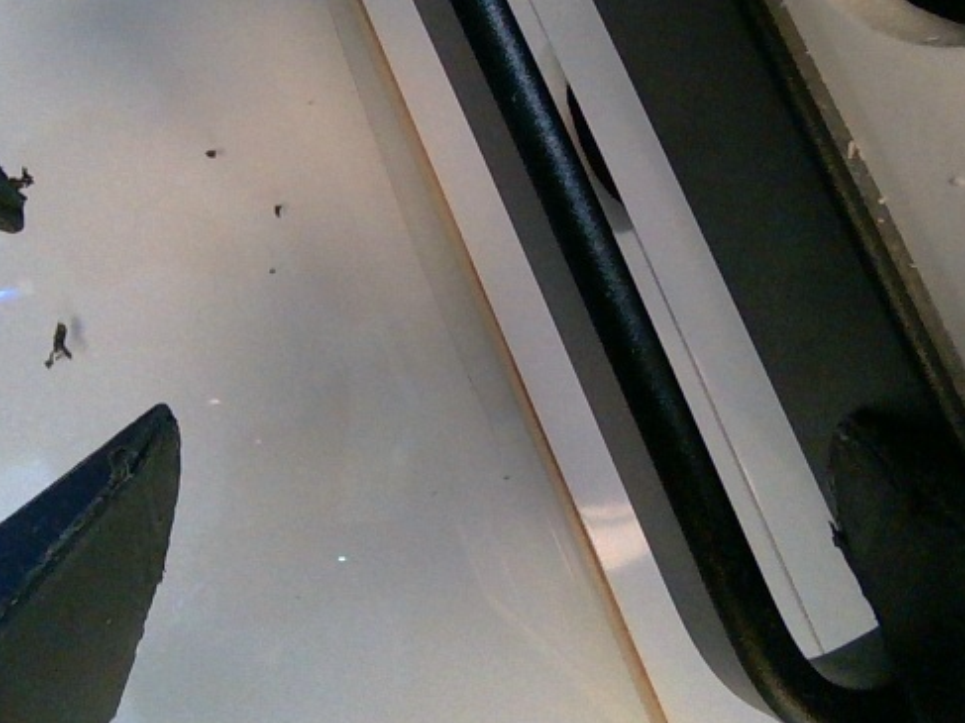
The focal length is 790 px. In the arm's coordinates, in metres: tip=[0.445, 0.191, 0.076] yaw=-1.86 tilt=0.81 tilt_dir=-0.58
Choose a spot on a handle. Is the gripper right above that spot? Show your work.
Handle: at (567, 242)
Going straight down, the gripper lands at: (312, 447)
Gap right in the picture ≈ 0.003 m
Gap up in the picture ≈ 0.022 m
Picture right, in the arm's axes = (cos(yaw), sin(yaw)) = (cos(-1.86), sin(-1.86)) = (-0.285, -0.958)
Picture up, in the arm's axes = (-sin(yaw), cos(yaw)) = (0.958, -0.285)
Move = gap right * picture right + gap up * picture up = 0.003 * (-0.285, -0.958) + 0.022 * (0.958, -0.285) = (0.020, -0.009) m
New position = tip + move = (0.445, 0.191) + (0.020, -0.009) = (0.465, 0.182) m
Distance to move = sqrt(0.020^2 + (-0.009)^2) = 0.022 m
Lined up (within 0.02 m)? 0.022 >= 0.02, so no
